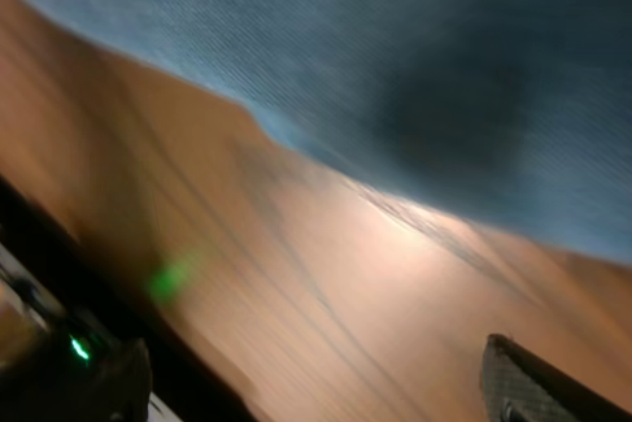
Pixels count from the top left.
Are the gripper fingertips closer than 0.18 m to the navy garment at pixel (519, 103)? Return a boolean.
true

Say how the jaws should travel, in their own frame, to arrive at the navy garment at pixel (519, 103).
right 0.048 m, then up 0.054 m, then forward 0.028 m

